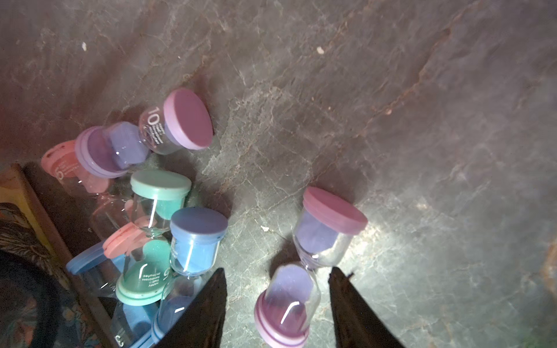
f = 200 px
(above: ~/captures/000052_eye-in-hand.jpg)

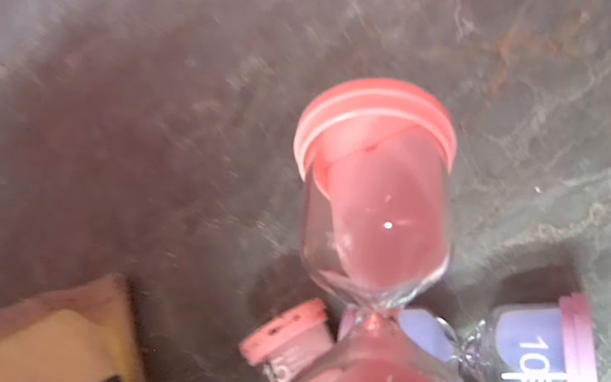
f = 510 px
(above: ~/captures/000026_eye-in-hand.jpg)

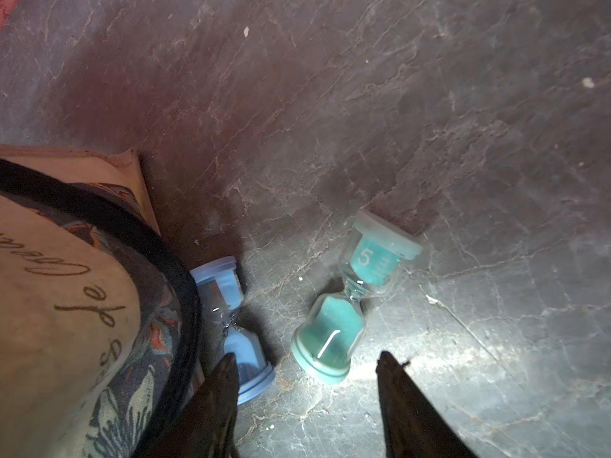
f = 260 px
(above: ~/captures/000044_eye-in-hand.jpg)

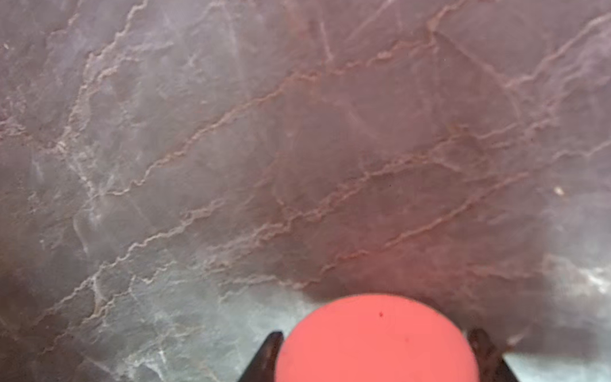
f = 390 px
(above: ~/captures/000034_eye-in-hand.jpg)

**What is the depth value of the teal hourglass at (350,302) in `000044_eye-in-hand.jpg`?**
175 mm.

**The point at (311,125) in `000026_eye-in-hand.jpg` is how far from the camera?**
141 mm.

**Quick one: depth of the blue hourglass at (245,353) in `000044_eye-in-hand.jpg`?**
204 mm.

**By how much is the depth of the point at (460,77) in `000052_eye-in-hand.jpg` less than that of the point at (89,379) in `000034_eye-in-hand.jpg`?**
40 mm.

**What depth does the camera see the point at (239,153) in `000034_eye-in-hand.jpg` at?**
112 mm.

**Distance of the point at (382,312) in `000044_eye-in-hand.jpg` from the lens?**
185 mm.

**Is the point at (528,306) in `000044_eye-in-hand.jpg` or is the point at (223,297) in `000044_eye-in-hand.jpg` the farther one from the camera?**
The point at (223,297) in `000044_eye-in-hand.jpg`.

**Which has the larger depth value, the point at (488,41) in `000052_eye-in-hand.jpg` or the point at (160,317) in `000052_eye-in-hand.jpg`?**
The point at (160,317) in `000052_eye-in-hand.jpg`.

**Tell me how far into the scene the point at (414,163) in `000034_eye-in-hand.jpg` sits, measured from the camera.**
92 mm.

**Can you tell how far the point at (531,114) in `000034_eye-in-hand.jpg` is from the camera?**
78 mm.

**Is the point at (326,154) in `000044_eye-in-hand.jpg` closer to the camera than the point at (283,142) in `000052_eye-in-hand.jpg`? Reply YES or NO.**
NO.

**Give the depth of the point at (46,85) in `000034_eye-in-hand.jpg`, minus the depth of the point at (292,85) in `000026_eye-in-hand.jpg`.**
-149 mm.

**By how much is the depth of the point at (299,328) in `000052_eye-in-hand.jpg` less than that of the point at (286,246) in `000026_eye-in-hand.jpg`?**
145 mm.

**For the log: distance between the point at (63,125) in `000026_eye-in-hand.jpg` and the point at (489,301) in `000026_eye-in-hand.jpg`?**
293 mm.

